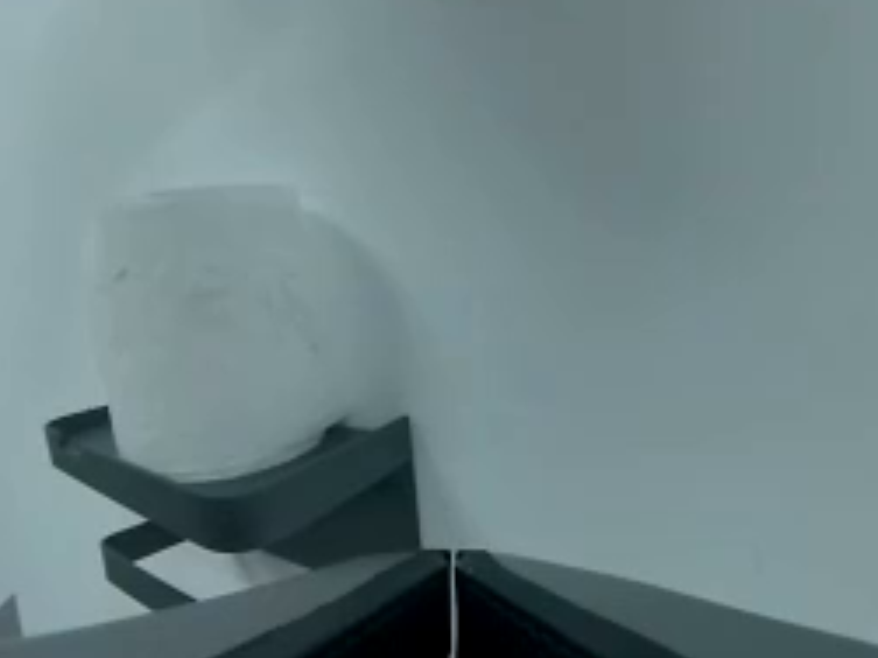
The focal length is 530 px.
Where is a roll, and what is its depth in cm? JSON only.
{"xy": [225, 316], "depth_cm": 18.6}
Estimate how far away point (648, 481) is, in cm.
17.4
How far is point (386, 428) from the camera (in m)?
0.22
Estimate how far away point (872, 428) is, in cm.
13.8
